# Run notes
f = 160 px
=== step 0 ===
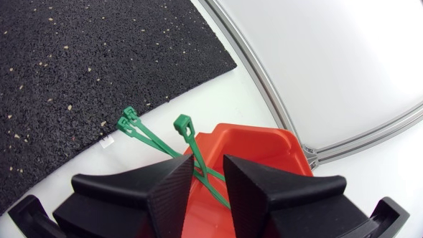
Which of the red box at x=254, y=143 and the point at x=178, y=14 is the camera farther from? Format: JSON {"answer": "point at x=178, y=14"}
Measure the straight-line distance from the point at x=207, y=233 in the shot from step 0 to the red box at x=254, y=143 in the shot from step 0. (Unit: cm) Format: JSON {"answer_cm": 13.3}
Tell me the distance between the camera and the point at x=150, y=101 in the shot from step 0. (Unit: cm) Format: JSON {"answer_cm": 17.4}
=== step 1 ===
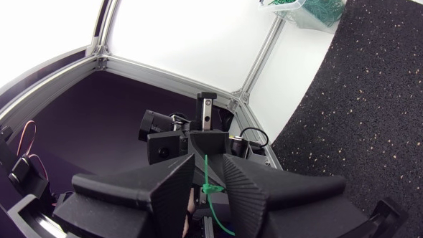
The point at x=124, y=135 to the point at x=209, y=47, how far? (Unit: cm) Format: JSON {"answer_cm": 145.9}
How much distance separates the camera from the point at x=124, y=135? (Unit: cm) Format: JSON {"answer_cm": 165.4}
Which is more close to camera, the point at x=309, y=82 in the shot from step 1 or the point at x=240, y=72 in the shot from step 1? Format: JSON {"answer": "point at x=309, y=82 in the shot from step 1"}
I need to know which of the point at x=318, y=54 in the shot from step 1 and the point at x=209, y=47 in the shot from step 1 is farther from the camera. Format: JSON {"answer": "point at x=209, y=47 in the shot from step 1"}
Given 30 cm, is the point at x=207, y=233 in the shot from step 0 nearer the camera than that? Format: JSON {"answer": true}
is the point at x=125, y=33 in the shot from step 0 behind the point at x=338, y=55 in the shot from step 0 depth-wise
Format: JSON {"answer": false}
